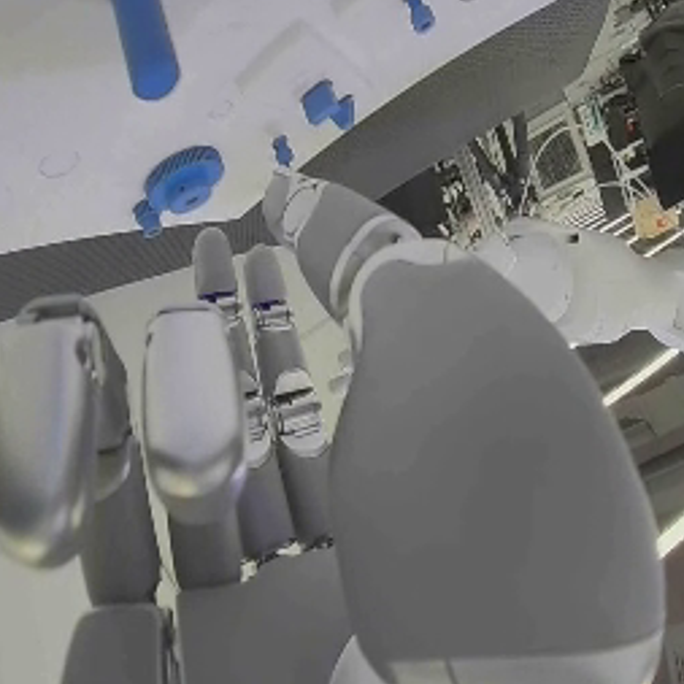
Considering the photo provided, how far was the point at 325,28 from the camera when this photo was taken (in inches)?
6.96

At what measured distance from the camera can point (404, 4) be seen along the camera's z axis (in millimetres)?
176

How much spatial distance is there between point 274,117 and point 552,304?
0.927ft

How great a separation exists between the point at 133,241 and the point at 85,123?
0.183 meters

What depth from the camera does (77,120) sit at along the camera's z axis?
0.141 meters

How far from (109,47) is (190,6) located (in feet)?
0.123

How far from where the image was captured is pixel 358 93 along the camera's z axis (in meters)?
0.262

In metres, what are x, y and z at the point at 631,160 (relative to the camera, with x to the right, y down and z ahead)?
(2.334, -1.171, 2.217)

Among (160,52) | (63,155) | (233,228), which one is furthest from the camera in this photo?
(233,228)

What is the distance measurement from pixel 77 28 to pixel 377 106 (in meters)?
0.262

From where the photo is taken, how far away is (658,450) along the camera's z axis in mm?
2282

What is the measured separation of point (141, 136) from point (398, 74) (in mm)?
199

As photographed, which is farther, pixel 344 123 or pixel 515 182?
pixel 515 182

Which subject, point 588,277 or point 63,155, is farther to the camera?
point 588,277

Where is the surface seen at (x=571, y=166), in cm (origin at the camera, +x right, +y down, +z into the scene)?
(160.4, -98.5, 211.1)

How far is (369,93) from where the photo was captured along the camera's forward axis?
0.890 ft

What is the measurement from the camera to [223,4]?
0.131 m

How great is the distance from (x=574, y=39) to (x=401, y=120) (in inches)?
9.42

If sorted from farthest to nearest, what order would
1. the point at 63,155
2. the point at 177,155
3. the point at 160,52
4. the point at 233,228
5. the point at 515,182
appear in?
the point at 515,182 → the point at 233,228 → the point at 177,155 → the point at 63,155 → the point at 160,52

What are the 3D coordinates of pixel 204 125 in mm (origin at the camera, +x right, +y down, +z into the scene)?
(-92, -113, 213)

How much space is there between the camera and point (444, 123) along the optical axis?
0.455m

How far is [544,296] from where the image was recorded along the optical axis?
313 millimetres

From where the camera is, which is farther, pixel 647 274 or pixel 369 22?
pixel 647 274
